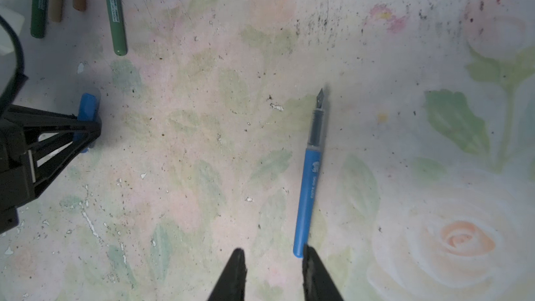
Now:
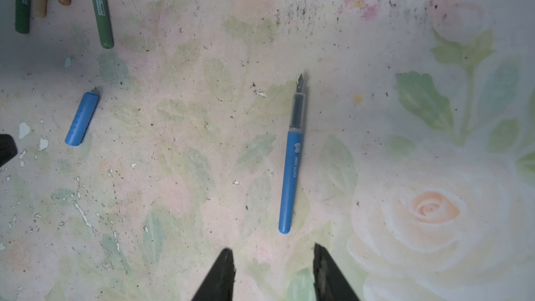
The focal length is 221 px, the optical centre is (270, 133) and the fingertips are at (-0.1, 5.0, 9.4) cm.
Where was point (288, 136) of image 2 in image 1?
[306, 154]
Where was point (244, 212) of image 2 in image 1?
[256, 231]
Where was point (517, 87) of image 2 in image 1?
out of view
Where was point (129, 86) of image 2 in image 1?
[140, 95]
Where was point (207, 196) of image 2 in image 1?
[218, 212]
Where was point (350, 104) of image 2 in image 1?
[373, 122]
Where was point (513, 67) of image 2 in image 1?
out of view
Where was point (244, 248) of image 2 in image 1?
[255, 269]
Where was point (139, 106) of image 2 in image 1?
[150, 115]
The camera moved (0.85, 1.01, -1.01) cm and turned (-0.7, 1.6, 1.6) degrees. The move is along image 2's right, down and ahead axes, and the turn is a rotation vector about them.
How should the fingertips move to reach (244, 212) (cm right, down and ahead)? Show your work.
Same point in image 1: (256, 231)
Lens distortion: small
With the camera's turn undone = (256, 231) rotated by (0.7, -1.6, -1.6) degrees = (253, 228)
Disparity in y = 228 - 212 = 16 px
Pixels from centre = 228 - 133 = 95 px
Depth = (focal length * move down - pixels from centre * move ahead) / disparity = (221 * 1.01 - 95 * (-1.01)) / 16 = (223.21 - (-95.95)) / 16 = 319.16 / 16 = 19.9 cm
Right of the camera ~ -2.4 cm
Down from the camera ~ 6.7 cm
Offset = (right, down, depth) - fingertips = (-2.4, 6.7, 19.9) - (-0.1, 5.0, 9.4) = (-2.3, 1.7, 10.5) cm
If I closed now, would that point be between the fingertips? no
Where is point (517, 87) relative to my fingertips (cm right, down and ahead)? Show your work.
Same point in image 1: out of view, so can't triangulate
Depth by eye ~ 15.5 cm
Right of the camera = (x - centre x) * depth / focal length = (517 - 270) * 15.5 / 221 = 17.3 cm
Down from the camera = (y - centre y) * depth / focal length = (87 - 133) * 15.5 / 221 = -3.2 cm
Offset = (right, down, depth) - fingertips = (17.3, -3.2, 15.5) - (-0.1, 5.0, 9.4) = (17.4, -8.2, 6.1) cm
If I closed now, would that point be between the fingertips? no
